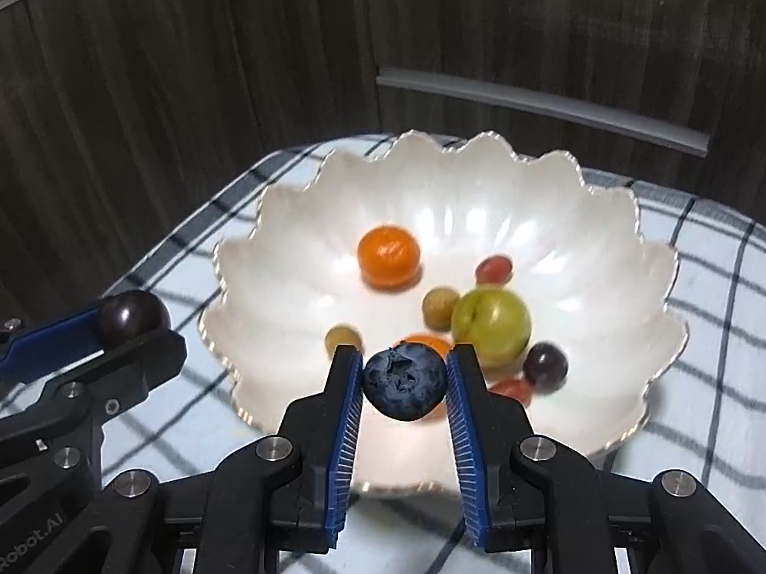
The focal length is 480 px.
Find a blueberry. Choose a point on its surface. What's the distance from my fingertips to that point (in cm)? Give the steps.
Where the fingertips would meet: at (408, 363), depth ~ 12.9 cm
Blueberry: at (404, 380), depth ~ 11.2 cm
Ahead = object depth - fingertip depth = 11.2 - 12.9 = -1.7 cm
Right of the fingertips ~ -0.1 cm
Down from the fingertips ~ -0.1 cm
Total distance = sqrt(ahead**2 + right**2 + down**2) = sqrt((-1.7)**2 + (-0.1)**2 + (-0.1)**2) = 1.7 cm
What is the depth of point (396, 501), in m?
0.226
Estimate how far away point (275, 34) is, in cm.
91.3
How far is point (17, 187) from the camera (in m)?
0.629
